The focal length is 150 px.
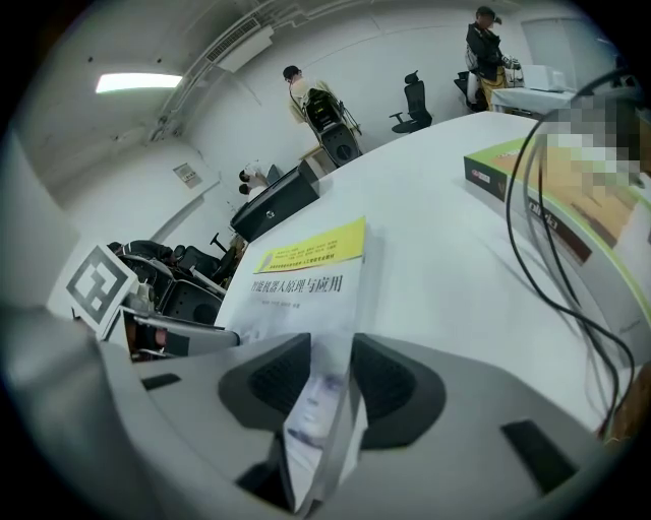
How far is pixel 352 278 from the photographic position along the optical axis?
0.133 metres

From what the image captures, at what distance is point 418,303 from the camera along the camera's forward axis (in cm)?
10.3

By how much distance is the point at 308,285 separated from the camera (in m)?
0.154

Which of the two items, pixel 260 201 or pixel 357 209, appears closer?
pixel 357 209

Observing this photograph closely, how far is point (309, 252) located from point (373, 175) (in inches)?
8.47

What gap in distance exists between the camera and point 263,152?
8.437ft

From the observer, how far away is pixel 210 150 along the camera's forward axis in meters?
2.349

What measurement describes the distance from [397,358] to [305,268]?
0.416ft

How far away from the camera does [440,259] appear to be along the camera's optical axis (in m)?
0.113

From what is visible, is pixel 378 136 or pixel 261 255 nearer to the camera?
pixel 261 255

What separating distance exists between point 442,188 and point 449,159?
0.309 feet

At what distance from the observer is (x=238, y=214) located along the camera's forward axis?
0.397 metres

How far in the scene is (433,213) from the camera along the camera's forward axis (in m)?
0.145

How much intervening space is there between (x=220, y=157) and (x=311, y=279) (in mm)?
3993

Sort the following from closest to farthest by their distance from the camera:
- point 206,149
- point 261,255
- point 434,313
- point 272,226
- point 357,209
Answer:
1. point 434,313
2. point 357,209
3. point 261,255
4. point 272,226
5. point 206,149

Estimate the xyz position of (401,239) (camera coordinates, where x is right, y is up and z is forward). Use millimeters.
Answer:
(71, 21, 149)

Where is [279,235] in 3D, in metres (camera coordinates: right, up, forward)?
(-0.114, 0.053, 0.320)
